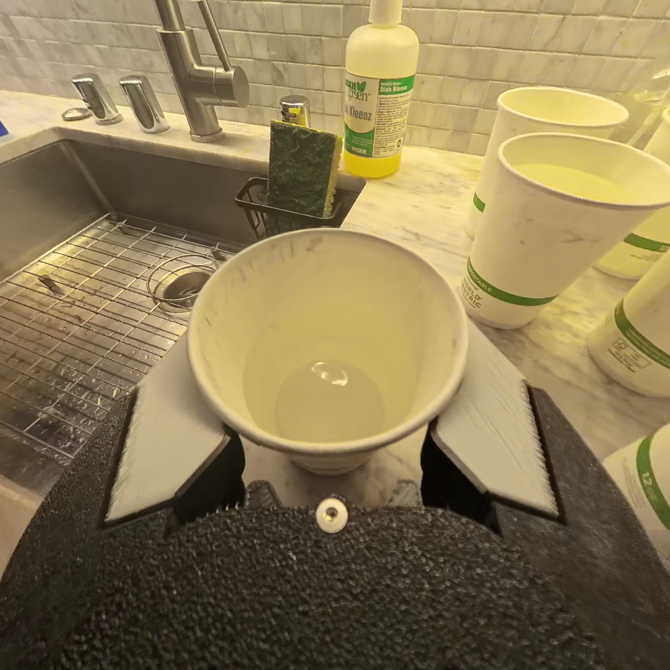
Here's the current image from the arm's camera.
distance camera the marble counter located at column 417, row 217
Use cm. Around 32.1 cm.
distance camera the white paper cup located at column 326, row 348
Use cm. Around 14.9 cm.
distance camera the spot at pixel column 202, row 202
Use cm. Around 51.0 cm.
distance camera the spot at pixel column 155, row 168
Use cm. Around 48.6 cm.
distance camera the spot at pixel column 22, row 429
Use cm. Around 34.7 cm.
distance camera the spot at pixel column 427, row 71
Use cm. Around 36.5 cm.
